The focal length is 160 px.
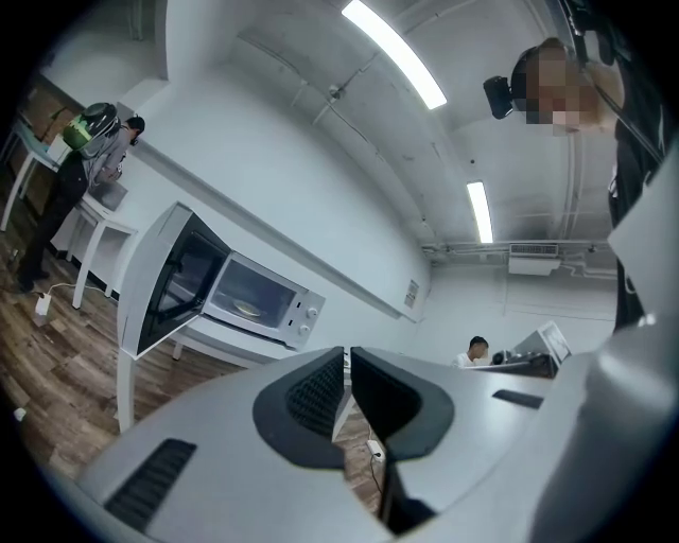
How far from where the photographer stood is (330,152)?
192.2 cm

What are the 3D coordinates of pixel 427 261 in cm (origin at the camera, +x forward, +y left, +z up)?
(363.4, -208.3, 23.7)

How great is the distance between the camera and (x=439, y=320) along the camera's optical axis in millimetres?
3227

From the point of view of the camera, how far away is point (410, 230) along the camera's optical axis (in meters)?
3.10

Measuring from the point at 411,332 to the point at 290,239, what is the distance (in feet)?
10.91

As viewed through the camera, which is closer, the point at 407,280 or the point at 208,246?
the point at 208,246

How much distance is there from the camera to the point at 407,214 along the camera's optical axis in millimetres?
2776

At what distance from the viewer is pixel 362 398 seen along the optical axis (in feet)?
0.29

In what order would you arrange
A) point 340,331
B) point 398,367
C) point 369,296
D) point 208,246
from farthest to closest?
point 369,296, point 340,331, point 208,246, point 398,367

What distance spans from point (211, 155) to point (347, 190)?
170.0 cm

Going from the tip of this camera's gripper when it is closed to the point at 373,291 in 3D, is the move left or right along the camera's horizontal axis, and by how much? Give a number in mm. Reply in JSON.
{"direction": "right", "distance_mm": 516}

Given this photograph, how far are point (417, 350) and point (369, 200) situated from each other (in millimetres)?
3322

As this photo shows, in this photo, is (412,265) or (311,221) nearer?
(311,221)

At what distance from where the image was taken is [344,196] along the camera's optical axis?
2097 mm

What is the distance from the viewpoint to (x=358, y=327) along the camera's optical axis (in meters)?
2.50

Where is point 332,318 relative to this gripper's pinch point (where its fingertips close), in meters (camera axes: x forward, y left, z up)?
(2.095, 0.133, -0.620)

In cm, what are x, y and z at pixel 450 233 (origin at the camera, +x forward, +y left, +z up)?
(291.0, -225.4, 77.4)

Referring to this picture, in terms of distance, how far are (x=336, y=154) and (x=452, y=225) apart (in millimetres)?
2464

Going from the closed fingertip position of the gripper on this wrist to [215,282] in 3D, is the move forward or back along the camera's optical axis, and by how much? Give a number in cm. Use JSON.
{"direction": "forward", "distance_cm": 33.6}

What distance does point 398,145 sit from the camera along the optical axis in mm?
1853

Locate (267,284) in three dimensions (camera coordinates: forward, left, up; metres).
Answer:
(0.615, 0.298, -0.055)

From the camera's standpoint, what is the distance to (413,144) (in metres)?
1.75

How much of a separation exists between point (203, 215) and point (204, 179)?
0.35m

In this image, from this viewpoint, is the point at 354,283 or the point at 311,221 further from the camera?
the point at 354,283

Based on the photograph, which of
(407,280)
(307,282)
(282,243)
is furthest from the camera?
(407,280)

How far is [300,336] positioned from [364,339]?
89.22 inches

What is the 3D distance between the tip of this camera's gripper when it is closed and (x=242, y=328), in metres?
0.56
